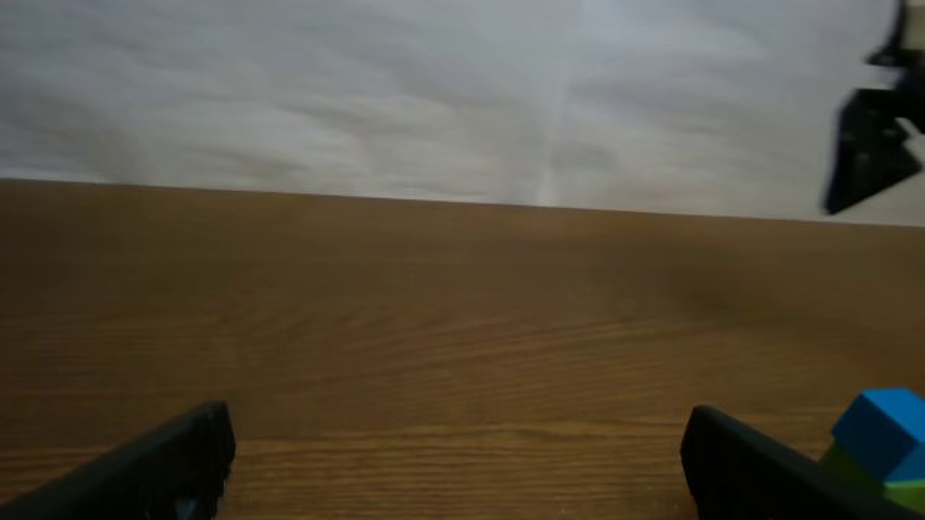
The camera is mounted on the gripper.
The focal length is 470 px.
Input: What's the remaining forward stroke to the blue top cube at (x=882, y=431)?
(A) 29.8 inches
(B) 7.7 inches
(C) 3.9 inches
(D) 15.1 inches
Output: (C) 3.9 inches
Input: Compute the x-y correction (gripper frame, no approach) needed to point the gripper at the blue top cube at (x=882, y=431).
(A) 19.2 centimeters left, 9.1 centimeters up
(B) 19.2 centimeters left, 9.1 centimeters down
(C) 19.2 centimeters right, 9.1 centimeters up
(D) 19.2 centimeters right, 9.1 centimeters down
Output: (D) 19.2 centimeters right, 9.1 centimeters down
